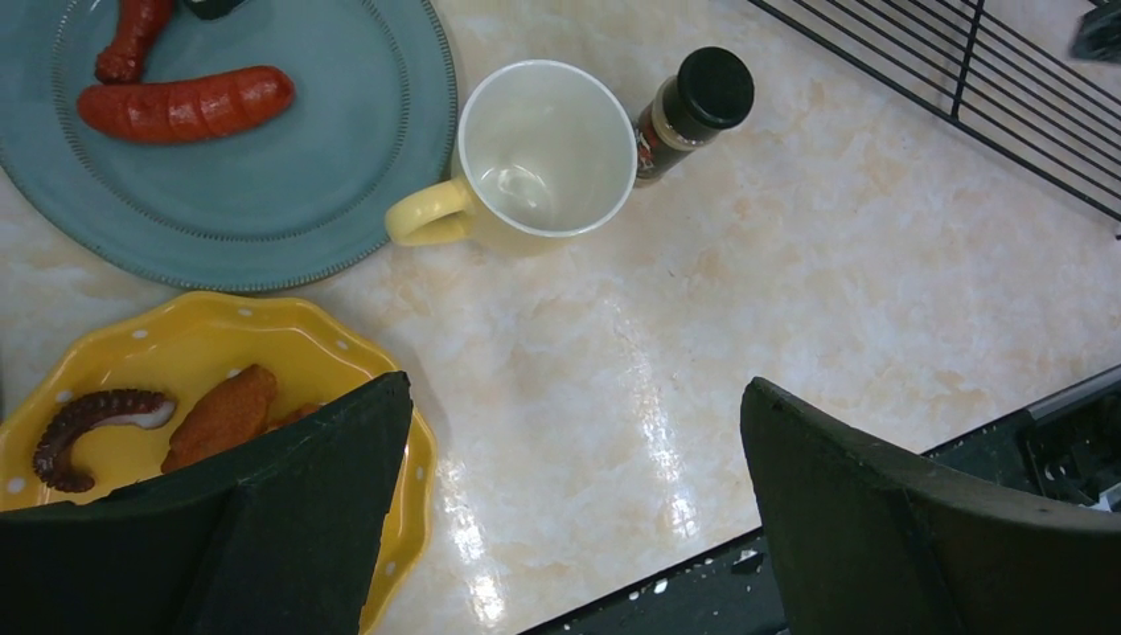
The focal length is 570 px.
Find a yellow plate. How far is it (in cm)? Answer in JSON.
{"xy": [173, 349], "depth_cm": 28.4}
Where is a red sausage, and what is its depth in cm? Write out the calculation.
Pixel: (200, 109)
Edges: (183, 81), (190, 140)
Size in pixels = √((190 − 183)² + (140 − 81)²) = 59 px
Actual size ≈ 2.7 cm
Distance = focal length × actual size ÷ size in pixels = 570 × 2.7 ÷ 59 = 26.1 cm
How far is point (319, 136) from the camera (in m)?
0.313
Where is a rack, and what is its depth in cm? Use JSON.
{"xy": [936, 46], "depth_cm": 45.0}
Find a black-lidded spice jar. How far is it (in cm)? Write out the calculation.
Pixel: (702, 102)
Edges: (664, 84), (704, 144)
Size in pixels = √((704 − 664)² + (144 − 84)²) = 72 px
Actual size ≈ 3.6 cm
Distance = focal length × actual size ÷ size in pixels = 570 × 3.6 ÷ 72 = 28.5 cm
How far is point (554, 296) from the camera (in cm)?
35.2
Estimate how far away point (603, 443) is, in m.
0.353
